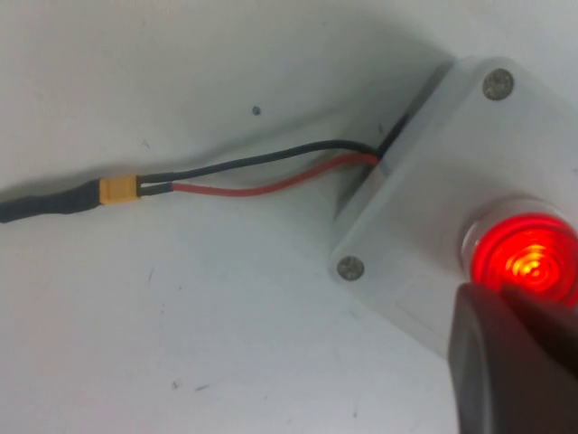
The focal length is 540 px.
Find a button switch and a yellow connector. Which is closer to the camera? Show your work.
Button switch: at (527, 258), depth ≈ 12.9 cm
Yellow connector: at (118, 190), depth ≈ 22.3 cm
Depths: 12.9 < 22.3
Closer to the camera: button switch
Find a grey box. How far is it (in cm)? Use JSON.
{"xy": [424, 181], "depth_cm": 14.0}
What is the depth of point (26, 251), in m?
0.244
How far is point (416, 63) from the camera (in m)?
0.200
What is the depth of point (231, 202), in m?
0.225
